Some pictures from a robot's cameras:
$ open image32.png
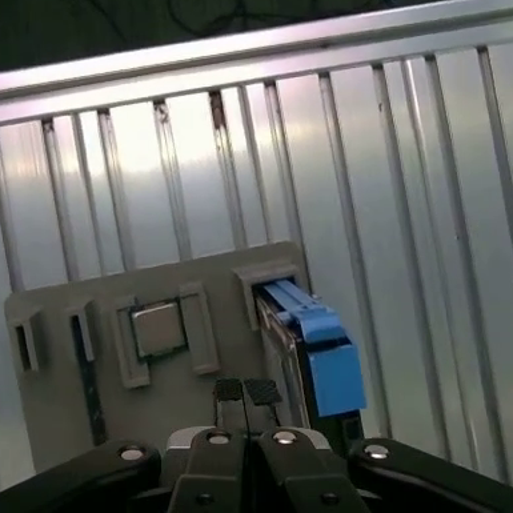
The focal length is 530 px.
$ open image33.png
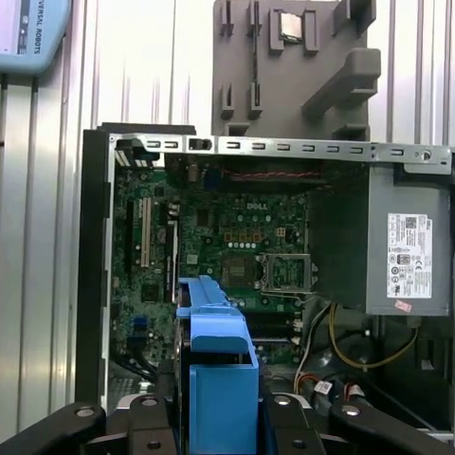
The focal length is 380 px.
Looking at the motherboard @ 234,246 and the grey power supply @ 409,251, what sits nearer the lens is the grey power supply.
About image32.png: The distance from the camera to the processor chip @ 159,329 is 35 centimeters.
